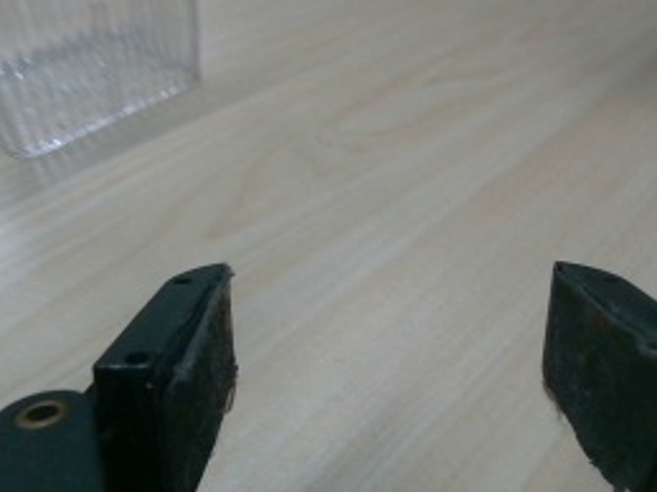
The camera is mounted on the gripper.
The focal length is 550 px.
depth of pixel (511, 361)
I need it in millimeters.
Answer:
172 millimeters
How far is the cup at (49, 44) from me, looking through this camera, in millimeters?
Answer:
208 millimeters
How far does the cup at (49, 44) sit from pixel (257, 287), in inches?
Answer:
4.8 inches
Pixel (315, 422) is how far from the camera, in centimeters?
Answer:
15.2 centimeters
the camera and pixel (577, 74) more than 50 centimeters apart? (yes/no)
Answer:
no
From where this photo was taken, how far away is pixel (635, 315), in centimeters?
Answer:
7.5 centimeters
